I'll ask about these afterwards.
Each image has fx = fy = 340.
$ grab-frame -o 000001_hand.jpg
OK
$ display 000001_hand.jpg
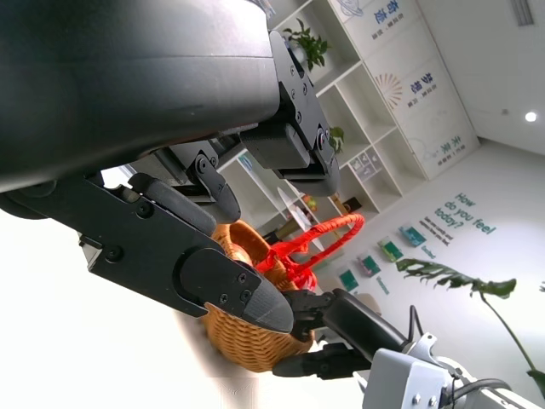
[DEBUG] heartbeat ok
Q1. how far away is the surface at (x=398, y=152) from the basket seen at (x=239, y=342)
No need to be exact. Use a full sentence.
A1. In the real scene, the basket seen at (x=239, y=342) and the surface at (x=398, y=152) are separated by 4.0 m, point to point.

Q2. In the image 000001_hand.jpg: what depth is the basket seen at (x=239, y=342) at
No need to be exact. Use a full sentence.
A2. The estimated depth of the basket seen at (x=239, y=342) from the camera is 0.3 m.

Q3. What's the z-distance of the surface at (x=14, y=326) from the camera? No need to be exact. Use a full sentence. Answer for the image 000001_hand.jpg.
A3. The range from the camera to the surface at (x=14, y=326) is 0.2 m.

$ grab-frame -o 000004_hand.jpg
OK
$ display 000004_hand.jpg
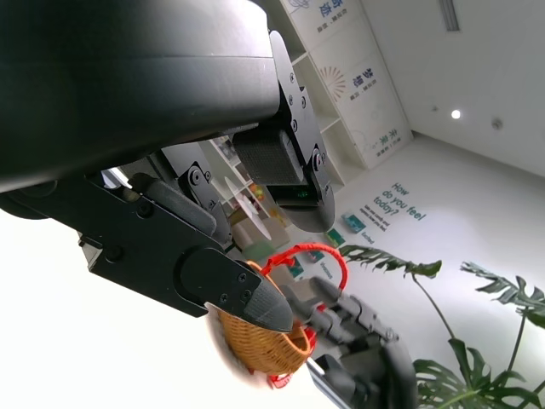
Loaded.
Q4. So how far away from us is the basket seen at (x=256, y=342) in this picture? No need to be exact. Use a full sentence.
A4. From where the picture was taken, the basket seen at (x=256, y=342) is about 0.5 m away.

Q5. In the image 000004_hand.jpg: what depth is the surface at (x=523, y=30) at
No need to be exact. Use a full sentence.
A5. The distance between the lens and the surface at (x=523, y=30) is 2.1 m.

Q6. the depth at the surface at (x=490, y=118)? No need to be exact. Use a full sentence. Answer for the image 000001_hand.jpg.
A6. From where the picture was taken, the surface at (x=490, y=118) is about 3.3 m away.

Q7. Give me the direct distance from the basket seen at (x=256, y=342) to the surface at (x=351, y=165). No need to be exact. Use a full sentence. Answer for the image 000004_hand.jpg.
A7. The estimated distance from the surface at (x=351, y=165) to the basket seen at (x=256, y=342) is 4.0 m.

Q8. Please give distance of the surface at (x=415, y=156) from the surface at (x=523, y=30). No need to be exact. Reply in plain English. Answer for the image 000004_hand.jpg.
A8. Straight-line distance, the surface at (x=415, y=156) to the surface at (x=523, y=30): 1.8 m.

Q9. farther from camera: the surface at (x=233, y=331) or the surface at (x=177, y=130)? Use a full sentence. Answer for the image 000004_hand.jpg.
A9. Of the surface at (x=233, y=331) and the surface at (x=177, y=130), the one sitting further away is the surface at (x=233, y=331).

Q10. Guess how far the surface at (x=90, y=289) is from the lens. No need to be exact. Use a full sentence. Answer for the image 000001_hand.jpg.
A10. The surface at (x=90, y=289) sits 0.3 m from the camera.

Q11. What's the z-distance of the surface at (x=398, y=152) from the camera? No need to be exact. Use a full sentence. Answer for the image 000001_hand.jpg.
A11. Relative to the camera, the surface at (x=398, y=152) sits at a depth of 4.0 m.

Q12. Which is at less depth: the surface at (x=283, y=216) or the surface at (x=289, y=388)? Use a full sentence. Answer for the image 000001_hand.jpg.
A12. Between the surface at (x=283, y=216) and the surface at (x=289, y=388), the one that comes first in depth is the surface at (x=289, y=388).

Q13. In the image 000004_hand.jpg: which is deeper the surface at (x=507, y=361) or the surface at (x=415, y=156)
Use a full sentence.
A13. Out of the surface at (x=507, y=361) and the surface at (x=415, y=156), the one further from the camera is the surface at (x=415, y=156).

